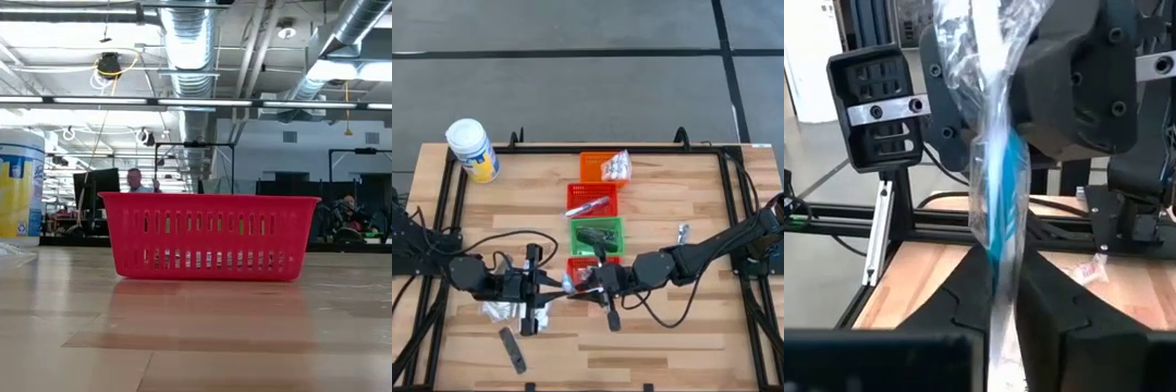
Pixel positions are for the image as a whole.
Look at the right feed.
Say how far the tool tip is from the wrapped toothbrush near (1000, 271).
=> 17 mm
